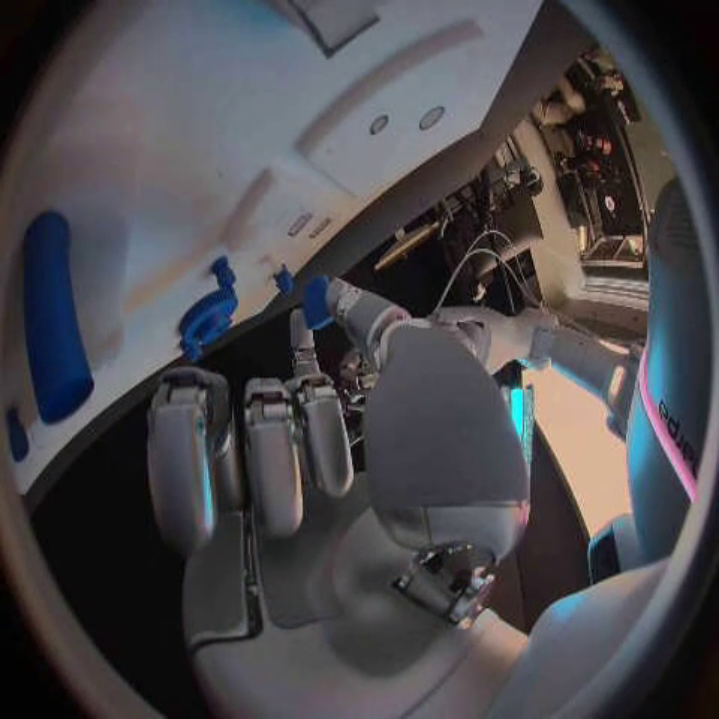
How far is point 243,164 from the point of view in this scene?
0.068 meters

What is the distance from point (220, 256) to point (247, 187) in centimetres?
5.2

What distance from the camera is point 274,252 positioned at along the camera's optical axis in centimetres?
17.0

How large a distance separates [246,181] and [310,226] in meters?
0.097

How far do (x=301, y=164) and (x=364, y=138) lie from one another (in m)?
0.039

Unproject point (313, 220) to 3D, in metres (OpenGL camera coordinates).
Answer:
(-0.036, 0.100, -0.164)

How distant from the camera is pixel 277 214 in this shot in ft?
0.385

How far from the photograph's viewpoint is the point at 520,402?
1.894 ft

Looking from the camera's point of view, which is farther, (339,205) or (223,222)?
(339,205)

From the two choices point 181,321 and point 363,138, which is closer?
point 363,138

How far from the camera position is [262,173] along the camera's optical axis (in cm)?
8.1

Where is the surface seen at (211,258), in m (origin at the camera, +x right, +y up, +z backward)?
(-0.096, 0.055, -0.109)

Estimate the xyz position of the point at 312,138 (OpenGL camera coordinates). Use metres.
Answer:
(-0.021, 0.089, -0.077)

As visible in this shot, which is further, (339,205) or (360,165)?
(339,205)

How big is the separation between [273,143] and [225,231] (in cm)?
5.4

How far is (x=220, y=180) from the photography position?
6.6 cm

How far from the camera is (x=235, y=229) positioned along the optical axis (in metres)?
0.100

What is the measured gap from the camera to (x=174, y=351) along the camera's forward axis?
16.4cm

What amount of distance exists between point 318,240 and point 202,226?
15.7 centimetres

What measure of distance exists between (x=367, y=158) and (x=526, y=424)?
2.639ft

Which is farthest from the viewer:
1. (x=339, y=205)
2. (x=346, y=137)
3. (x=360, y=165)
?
(x=339, y=205)

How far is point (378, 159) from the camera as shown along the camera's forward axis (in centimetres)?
12.2

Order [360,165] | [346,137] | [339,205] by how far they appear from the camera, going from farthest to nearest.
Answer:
1. [339,205]
2. [360,165]
3. [346,137]
